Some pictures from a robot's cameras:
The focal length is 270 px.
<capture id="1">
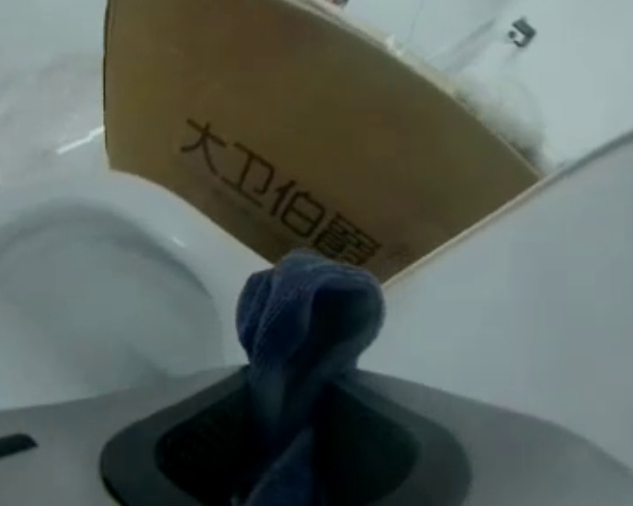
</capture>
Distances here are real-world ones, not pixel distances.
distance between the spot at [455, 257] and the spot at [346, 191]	17.9 cm
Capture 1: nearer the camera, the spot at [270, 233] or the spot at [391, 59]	The spot at [391, 59]
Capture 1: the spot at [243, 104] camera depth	31.5 cm
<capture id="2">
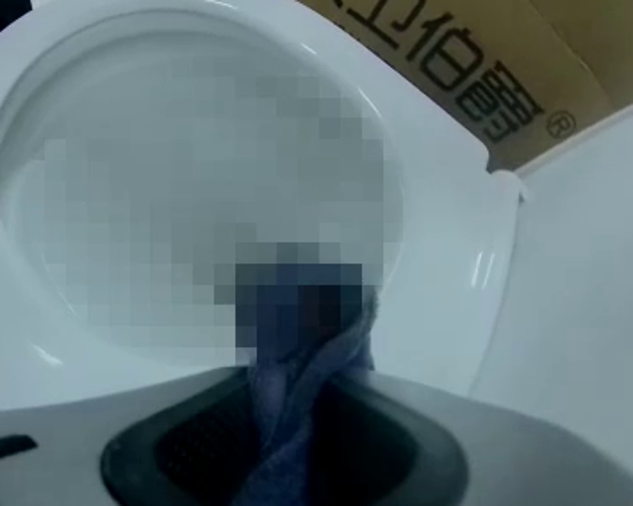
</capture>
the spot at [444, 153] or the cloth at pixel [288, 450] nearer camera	The cloth at pixel [288, 450]
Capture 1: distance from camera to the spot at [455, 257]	20.3 cm
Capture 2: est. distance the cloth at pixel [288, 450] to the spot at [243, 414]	2.3 cm
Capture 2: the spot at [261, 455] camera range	9.1 cm
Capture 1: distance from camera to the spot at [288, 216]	40.4 cm
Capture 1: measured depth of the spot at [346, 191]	34.5 cm
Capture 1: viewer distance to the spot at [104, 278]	30.3 cm
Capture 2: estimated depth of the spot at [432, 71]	28.4 cm
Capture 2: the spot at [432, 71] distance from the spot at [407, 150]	17.3 cm
